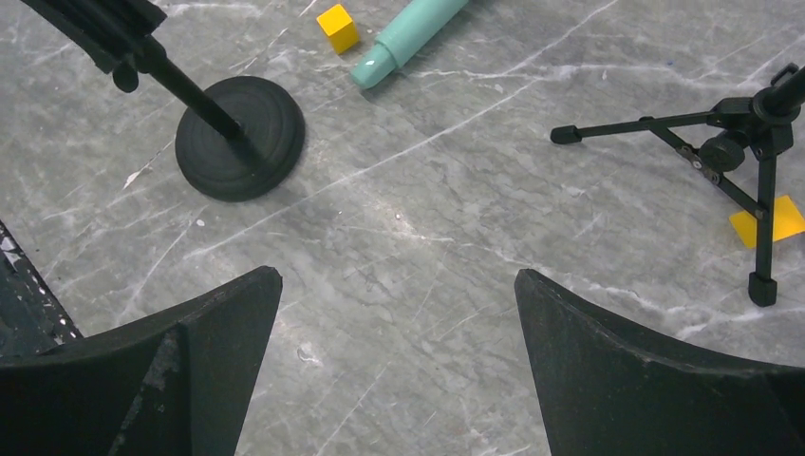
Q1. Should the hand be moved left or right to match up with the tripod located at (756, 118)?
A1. right

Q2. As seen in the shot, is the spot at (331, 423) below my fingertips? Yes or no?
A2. yes

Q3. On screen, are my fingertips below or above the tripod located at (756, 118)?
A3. below

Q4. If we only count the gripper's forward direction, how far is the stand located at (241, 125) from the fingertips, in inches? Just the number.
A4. 8.1

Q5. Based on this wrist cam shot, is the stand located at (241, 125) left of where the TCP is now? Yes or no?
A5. yes

